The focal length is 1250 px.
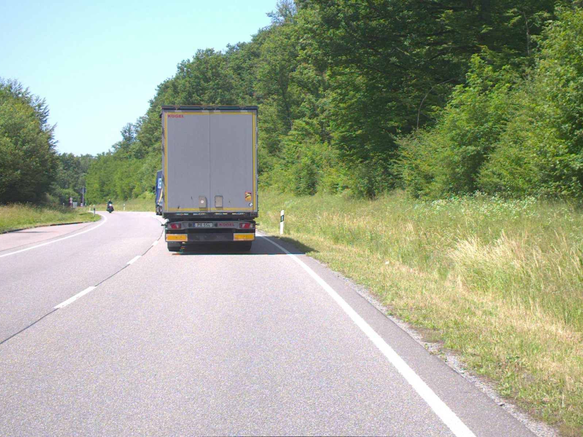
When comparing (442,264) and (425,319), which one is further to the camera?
(442,264)

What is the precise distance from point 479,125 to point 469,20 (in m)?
19.6

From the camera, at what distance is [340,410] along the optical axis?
8.88 m

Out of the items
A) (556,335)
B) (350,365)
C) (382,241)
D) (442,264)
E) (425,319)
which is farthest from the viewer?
(382,241)

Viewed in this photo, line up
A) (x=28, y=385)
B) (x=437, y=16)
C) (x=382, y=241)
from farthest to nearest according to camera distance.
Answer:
(x=437, y=16), (x=382, y=241), (x=28, y=385)

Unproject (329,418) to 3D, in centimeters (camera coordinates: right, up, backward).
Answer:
(26, -135, -849)

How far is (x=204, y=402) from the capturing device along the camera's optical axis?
30.2 ft

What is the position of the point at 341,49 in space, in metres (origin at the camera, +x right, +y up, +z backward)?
(2.81, 9.34, -69.28)

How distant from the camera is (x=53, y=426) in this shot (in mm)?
8272

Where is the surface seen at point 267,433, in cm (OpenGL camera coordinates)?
(-15, -138, -809)

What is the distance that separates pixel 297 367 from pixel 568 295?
18.0ft

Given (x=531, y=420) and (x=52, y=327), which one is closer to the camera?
(x=531, y=420)

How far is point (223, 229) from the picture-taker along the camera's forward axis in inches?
1387

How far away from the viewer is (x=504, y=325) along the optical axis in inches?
575

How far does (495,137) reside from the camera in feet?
148

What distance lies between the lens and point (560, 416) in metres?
8.63

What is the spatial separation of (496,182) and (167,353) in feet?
112

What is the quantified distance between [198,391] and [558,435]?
2.98m

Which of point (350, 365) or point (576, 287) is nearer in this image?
point (350, 365)

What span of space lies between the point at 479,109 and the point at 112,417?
38.3m

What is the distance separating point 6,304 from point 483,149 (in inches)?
1188

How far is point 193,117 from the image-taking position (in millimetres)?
32298

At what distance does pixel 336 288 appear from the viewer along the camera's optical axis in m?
20.2
